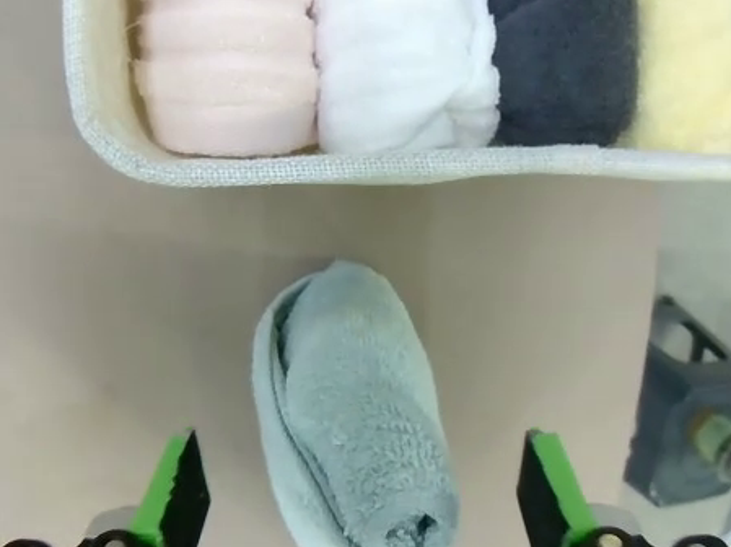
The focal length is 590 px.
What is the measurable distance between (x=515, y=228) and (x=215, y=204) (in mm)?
158

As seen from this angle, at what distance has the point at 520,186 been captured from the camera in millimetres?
307

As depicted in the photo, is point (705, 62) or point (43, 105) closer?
point (705, 62)

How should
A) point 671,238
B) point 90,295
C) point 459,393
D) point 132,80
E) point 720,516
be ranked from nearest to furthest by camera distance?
point 132,80 < point 90,295 < point 459,393 < point 671,238 < point 720,516

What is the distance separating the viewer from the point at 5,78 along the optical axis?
26.5cm

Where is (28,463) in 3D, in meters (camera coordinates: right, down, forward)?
(-0.214, 0.120, 0.320)

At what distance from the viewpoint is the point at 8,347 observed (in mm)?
301

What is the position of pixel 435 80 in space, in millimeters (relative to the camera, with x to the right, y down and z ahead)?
(26, -71, 210)

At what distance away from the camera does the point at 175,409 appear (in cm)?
32.0

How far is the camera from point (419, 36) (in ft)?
0.67

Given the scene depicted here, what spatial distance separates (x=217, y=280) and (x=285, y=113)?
0.12 m

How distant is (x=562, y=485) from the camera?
0.365ft

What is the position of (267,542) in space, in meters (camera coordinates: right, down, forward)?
(-0.062, 0.172, 0.348)

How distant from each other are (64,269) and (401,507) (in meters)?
0.25

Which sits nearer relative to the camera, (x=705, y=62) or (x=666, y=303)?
(x=705, y=62)

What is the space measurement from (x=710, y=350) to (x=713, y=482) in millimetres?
323

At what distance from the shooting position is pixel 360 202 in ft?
0.98

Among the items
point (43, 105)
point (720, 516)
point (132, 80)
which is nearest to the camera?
point (132, 80)

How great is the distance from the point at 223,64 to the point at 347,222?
12.3 cm

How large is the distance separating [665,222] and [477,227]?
121.1cm

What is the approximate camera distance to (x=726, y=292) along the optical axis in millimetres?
1384

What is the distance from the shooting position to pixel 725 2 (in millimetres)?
209

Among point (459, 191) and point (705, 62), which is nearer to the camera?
point (705, 62)
